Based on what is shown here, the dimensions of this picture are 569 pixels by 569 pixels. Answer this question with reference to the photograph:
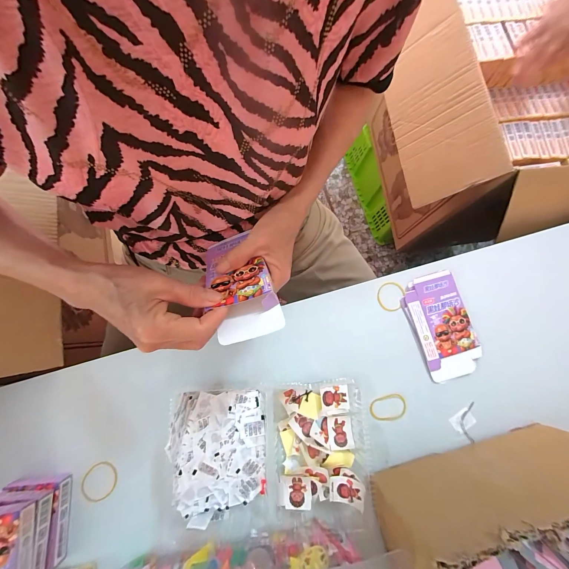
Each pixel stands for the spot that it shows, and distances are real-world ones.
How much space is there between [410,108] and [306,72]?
530 mm

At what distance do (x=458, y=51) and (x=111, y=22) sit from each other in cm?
66.9

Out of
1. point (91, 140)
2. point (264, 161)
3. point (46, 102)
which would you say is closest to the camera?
point (46, 102)

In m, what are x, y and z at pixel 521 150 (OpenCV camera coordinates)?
(0.506, -0.287, 0.577)

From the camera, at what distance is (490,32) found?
0.56 m

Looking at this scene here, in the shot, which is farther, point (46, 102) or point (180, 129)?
point (180, 129)

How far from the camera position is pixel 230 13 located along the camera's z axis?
16.8cm

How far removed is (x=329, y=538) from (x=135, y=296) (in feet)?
1.09

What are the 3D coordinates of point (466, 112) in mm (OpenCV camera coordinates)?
(358, -337, 532)

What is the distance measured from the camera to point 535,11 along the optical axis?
555mm

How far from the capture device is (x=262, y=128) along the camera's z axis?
22.8 centimetres

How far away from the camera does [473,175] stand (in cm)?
50.5

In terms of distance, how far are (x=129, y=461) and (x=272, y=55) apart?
46.1cm

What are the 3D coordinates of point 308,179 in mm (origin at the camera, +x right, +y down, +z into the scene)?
(28, -122, 315)

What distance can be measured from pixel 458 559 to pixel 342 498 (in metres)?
0.15

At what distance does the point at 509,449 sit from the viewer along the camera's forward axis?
33.7cm

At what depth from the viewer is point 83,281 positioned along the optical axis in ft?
0.76

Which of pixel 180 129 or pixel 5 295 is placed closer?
pixel 180 129

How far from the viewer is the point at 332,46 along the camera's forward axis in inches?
8.34

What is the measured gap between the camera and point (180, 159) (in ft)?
0.79

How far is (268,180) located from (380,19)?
0.17 m

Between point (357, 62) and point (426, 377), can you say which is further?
point (426, 377)

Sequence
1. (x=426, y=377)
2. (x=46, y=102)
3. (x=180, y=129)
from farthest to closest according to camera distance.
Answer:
(x=426, y=377)
(x=180, y=129)
(x=46, y=102)
